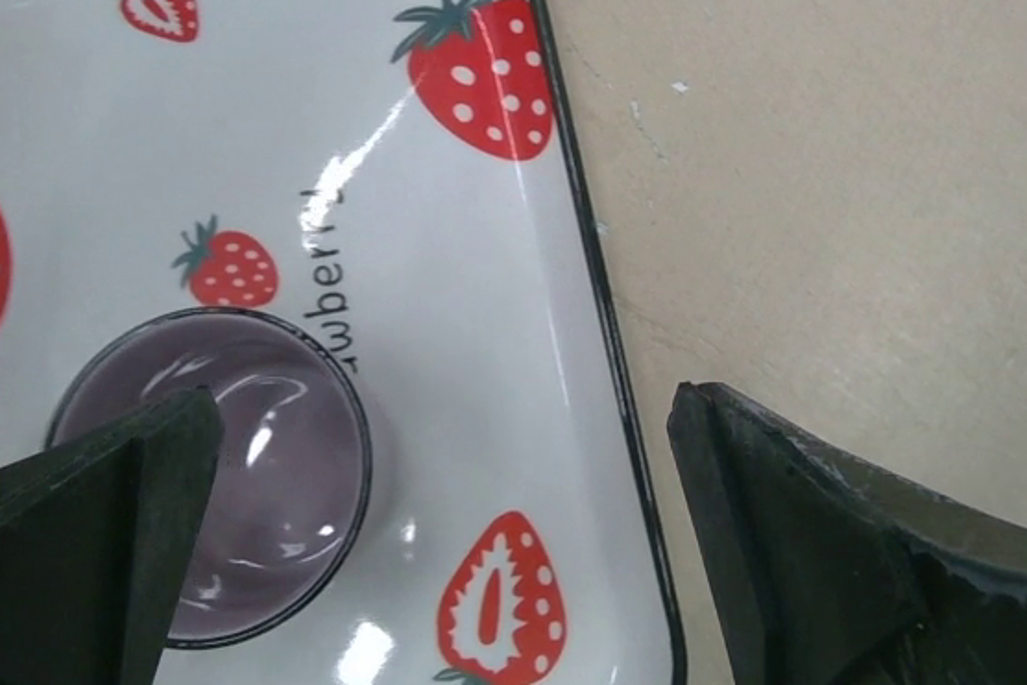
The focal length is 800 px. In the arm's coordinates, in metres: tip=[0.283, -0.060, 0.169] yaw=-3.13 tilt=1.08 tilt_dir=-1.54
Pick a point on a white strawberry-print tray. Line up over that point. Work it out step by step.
White strawberry-print tray: at (241, 120)
Where the gripper would land: (480, 441)
Offset right in the image ~ -0.099 m
Offset up in the image ~ 0.126 m
Image right, in the arm's axes = (cos(yaw), sin(yaw)) = (cos(-3.13), sin(-3.13)) = (-1.000, -0.012)
Image up, in the arm's axes = (-sin(yaw), cos(yaw)) = (0.012, -1.000)
Move = offset right * image right + offset up * image up = -0.099 * (-1.000, -0.012) + 0.126 * (0.012, -1.000) = (0.101, -0.125) m
Goal = tip + move = (0.283, -0.060) + (0.101, -0.125) = (0.384, -0.185) m
Length of the move = sqrt(0.101**2 + (-0.125)**2) = 0.161 m
Lined up to begin with (within 0.02 m)? 0.161 >= 0.02, so no
